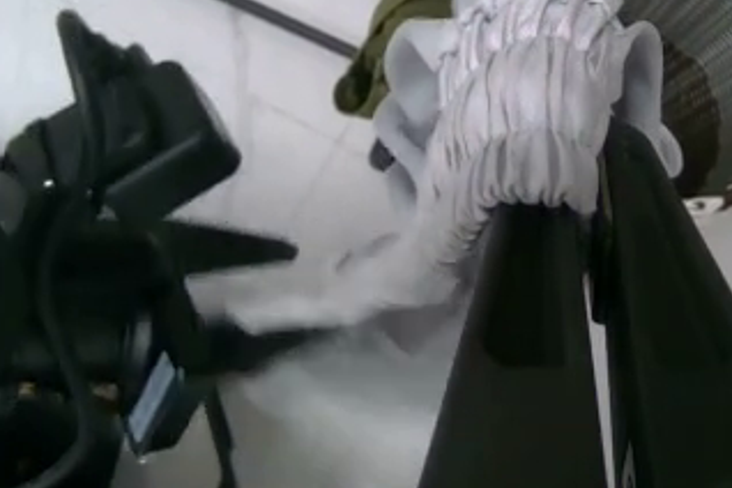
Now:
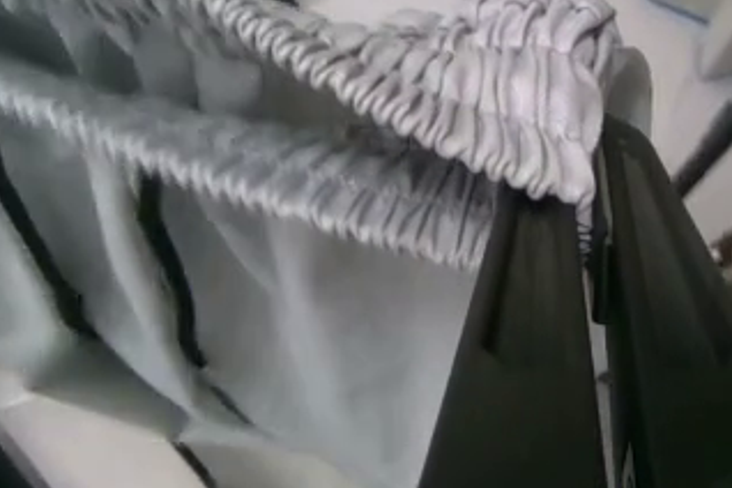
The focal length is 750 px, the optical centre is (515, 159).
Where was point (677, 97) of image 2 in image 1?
out of view
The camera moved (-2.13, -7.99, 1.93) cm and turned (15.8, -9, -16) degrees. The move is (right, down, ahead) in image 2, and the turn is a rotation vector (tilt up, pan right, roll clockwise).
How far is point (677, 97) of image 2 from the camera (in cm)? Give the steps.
Match in image 1: out of view, so can't triangulate
Estimated depth ≈ 136.1 cm
